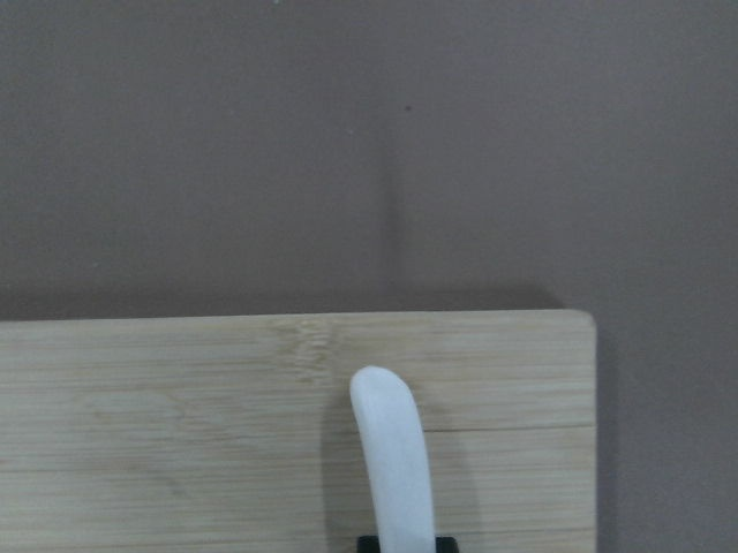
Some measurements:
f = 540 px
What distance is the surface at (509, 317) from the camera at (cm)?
15.9 cm
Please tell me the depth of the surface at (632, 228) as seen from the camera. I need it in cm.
17.4 cm
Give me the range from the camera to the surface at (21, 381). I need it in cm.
15.4 cm
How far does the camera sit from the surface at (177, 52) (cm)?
17.0 cm
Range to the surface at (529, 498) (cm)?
15.8 cm
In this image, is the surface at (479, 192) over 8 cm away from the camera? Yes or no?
yes
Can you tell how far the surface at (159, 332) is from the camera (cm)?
15.5 cm
